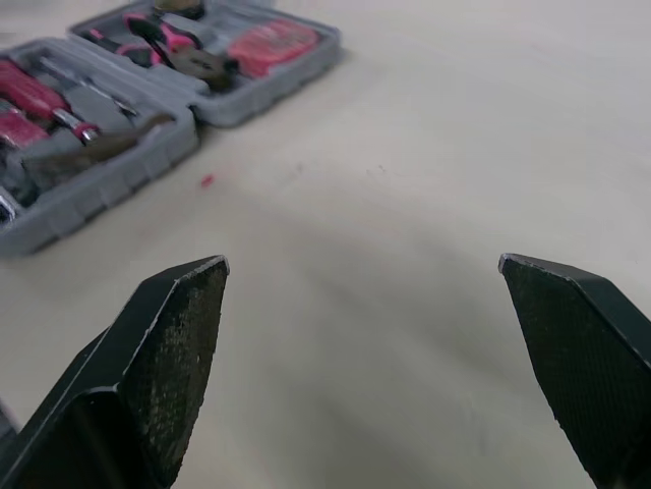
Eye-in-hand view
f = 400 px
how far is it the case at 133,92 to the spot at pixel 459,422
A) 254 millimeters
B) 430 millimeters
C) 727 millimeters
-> A
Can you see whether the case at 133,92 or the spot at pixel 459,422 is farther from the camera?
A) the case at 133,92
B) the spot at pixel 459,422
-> A
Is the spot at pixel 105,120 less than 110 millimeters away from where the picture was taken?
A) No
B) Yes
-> A
